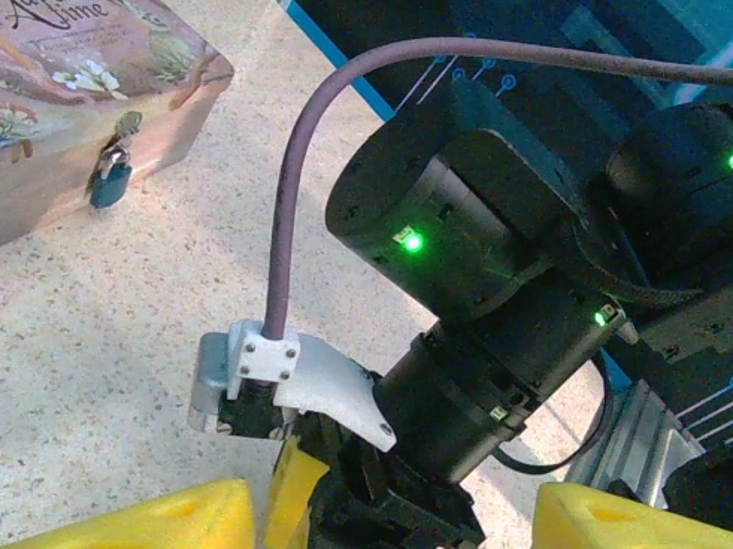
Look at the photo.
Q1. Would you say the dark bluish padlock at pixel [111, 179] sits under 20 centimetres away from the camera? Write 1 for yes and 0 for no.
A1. 0

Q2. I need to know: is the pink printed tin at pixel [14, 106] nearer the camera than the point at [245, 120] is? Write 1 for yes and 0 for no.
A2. 1

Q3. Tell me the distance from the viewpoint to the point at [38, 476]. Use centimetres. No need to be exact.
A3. 26 centimetres

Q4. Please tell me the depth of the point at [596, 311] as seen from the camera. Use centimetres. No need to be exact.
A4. 21 centimetres

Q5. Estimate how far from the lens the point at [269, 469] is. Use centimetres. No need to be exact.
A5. 34 centimetres

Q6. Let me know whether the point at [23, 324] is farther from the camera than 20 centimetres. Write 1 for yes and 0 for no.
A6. 1

